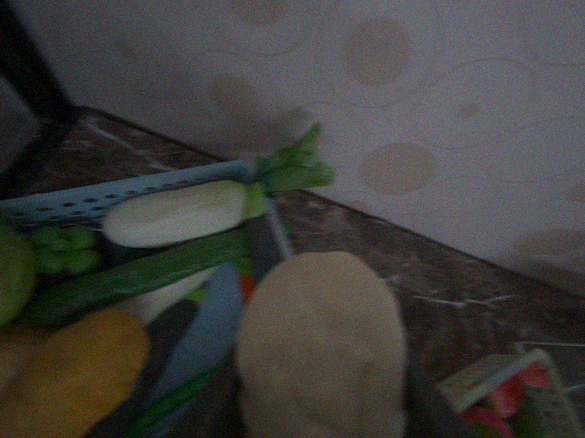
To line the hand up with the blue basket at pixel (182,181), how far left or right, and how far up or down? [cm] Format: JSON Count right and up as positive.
{"right_cm": -13.2, "up_cm": 1.0}
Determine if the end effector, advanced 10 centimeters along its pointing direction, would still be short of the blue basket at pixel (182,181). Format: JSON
{"value": true}
